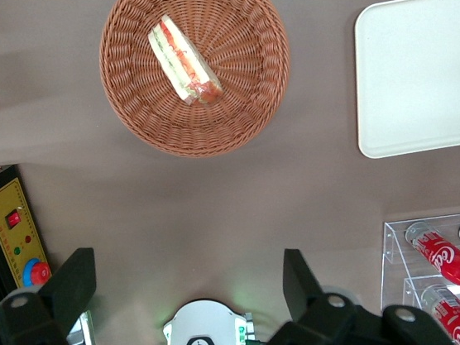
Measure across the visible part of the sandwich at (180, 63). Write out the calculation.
True span ≈ 5.6 cm
Endpoints: (165, 75), (198, 51)
Span in the image = sqrt((198 - 165)^2 + (75 - 51)^2) = 41 px
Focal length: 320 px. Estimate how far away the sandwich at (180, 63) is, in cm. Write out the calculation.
Distance = focal length * true span / span in the image = 320 * 5.6 / 41 = 43.7 cm
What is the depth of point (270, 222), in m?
0.647
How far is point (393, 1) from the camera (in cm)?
51.0
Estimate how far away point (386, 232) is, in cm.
65.3
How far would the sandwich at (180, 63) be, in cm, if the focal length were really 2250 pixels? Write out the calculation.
Distance = focal length * true span / span in the image = 2250 * 5.6 / 41 = 307.3 cm
